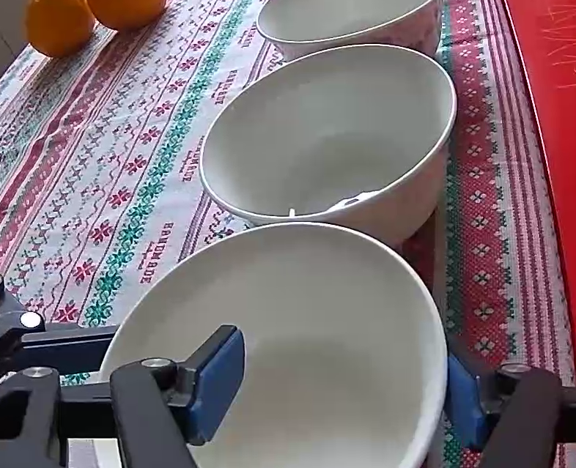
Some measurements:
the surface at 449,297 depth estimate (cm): 20
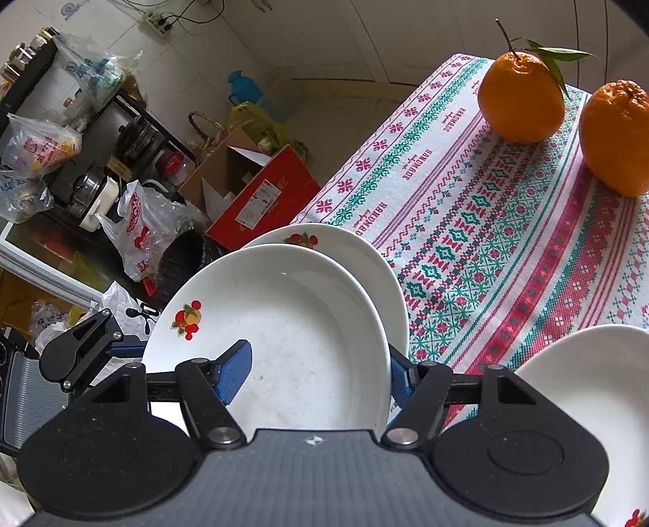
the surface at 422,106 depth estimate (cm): 27
